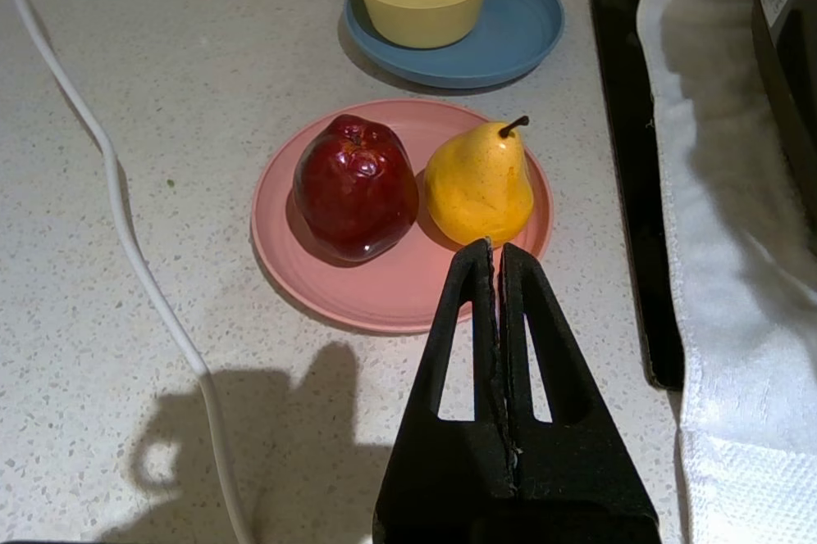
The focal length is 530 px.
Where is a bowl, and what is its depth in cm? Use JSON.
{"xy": [422, 12], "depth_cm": 43.8}
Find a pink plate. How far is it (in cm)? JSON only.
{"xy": [379, 295], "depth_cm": 33.2}
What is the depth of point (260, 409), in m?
0.297
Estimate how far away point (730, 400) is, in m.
0.308
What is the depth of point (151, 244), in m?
0.349
